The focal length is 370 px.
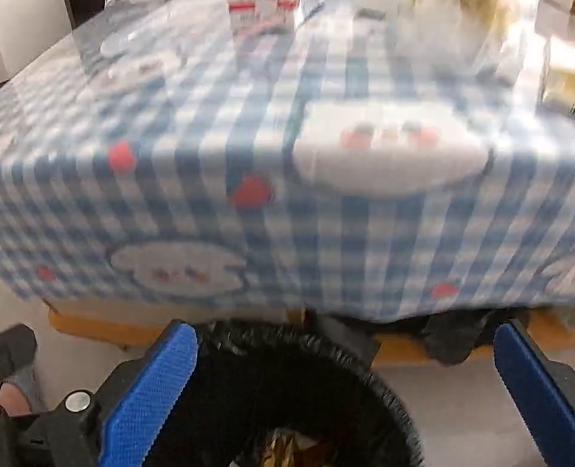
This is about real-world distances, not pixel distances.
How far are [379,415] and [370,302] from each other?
0.111 meters

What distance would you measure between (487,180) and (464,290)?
0.372 ft

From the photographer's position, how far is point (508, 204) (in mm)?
181

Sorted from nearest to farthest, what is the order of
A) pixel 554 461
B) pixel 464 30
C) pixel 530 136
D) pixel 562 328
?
pixel 554 461, pixel 530 136, pixel 464 30, pixel 562 328

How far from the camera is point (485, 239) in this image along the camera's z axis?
206 millimetres

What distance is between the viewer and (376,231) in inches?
8.21

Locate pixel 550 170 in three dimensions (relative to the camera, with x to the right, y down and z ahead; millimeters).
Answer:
(138, -34, 158)

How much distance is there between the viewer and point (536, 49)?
253mm

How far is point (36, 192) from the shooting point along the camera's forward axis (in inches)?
8.66

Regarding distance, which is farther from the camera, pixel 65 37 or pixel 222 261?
pixel 65 37

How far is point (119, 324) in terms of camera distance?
45.7cm

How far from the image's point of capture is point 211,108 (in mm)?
214

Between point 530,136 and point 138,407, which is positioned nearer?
point 138,407

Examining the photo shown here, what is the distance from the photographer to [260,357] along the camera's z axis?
339mm

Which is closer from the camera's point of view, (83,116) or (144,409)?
(144,409)

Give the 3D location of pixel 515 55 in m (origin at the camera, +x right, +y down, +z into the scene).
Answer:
(0.142, -0.116, 0.184)

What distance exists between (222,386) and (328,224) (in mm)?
253

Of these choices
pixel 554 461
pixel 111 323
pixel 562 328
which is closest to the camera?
pixel 554 461

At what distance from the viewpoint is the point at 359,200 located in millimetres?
192

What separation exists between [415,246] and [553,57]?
172mm

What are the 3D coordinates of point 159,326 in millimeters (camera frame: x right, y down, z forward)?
(-164, 115, 436)

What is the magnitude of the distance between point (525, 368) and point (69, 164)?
0.823ft

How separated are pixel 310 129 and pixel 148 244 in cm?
13.9
